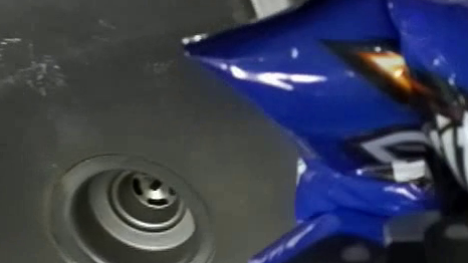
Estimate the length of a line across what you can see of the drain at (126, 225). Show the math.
Actual size: about 11.3 cm
Opposite edges: (50, 211), (211, 241)
Size in pixels = sqrt((211 - 50)^2 + (241 - 211)^2) = 164 px
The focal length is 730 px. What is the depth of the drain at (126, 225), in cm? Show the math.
Distance from the camera = focal length * actual size / size in pixels = 730 * 11.3 / 164 = 50.3 cm
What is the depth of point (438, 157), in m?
0.145
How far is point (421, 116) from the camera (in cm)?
14.4
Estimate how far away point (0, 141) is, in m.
0.477
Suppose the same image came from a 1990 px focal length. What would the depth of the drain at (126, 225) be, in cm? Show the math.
Distance from the camera = focal length * actual size / size in pixels = 1990 * 11.3 / 164 = 137.1 cm
